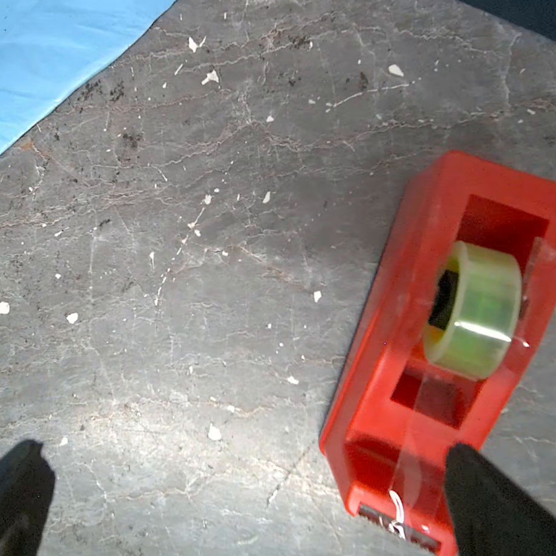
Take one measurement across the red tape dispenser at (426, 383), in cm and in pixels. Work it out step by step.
True size ≈ 14.2 cm
Endpoints: (372, 520), (512, 169)
Size in the image = √((512 - 372)² + (520 - 169)²) = 378 px
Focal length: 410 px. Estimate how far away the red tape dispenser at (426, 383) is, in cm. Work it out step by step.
Depth = focal length × true size / size in the image = 410 × 14.2 / 378 = 15.4 cm
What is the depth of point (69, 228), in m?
0.266
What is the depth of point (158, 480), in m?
0.245
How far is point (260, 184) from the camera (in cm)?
24.8
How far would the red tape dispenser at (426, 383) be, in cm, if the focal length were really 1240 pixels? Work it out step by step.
Depth = focal length × true size / size in the image = 1240 × 14.2 / 378 = 46.6 cm
